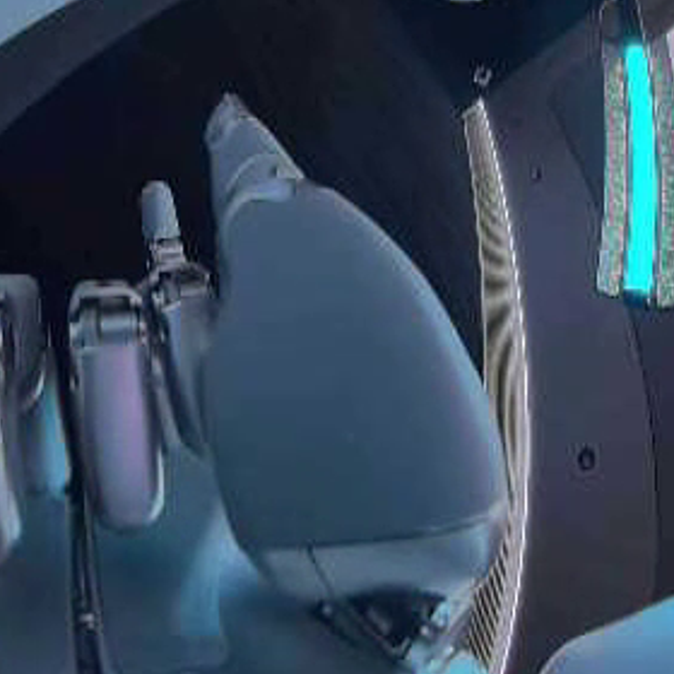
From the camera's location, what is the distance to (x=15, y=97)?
0.486ft

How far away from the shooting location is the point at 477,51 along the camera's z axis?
7.047 ft

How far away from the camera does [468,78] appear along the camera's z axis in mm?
2264

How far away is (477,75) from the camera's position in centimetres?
225.6
